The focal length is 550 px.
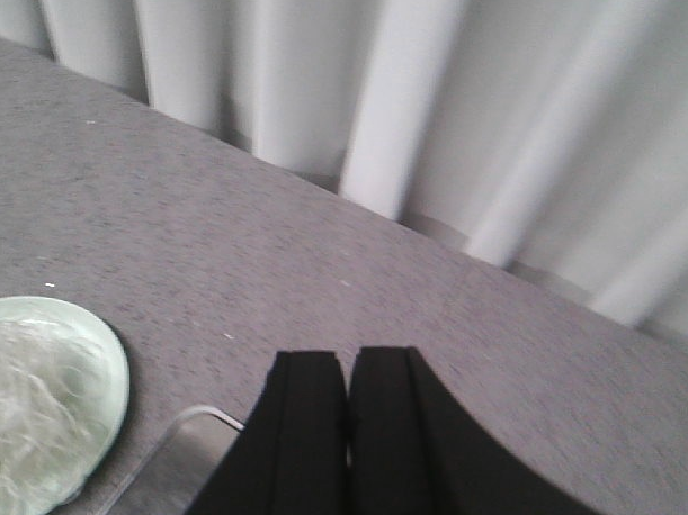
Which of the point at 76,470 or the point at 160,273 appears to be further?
the point at 160,273

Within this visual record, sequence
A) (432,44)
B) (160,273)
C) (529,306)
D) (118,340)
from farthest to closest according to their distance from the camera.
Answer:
(529,306)
(160,273)
(118,340)
(432,44)

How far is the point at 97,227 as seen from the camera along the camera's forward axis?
525 mm

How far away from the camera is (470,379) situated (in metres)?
0.48

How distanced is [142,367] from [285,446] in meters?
0.40

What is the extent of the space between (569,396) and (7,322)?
1.545ft

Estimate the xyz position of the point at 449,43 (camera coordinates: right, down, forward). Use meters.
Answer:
(0.080, -0.161, 0.416)

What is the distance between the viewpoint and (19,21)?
662 millimetres

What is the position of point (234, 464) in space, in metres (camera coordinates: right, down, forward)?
(-0.015, 0.028, 0.075)

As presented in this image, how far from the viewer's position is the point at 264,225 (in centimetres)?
55.4

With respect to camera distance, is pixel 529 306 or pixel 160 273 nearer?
pixel 160 273

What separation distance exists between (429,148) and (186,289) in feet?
0.84

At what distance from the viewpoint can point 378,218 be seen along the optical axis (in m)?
0.58

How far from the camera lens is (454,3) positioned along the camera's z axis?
394 mm

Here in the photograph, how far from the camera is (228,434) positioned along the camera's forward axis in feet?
1.27

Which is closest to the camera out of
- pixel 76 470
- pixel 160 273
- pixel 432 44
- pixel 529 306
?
pixel 76 470

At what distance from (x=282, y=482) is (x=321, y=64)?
493mm

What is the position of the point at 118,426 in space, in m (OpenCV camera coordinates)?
(-0.162, 0.121, 0.402)

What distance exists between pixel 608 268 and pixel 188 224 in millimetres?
402

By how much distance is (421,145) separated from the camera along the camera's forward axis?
505mm

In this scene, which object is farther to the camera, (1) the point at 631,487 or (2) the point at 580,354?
(2) the point at 580,354

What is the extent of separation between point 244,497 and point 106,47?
2.203ft

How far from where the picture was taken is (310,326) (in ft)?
1.61
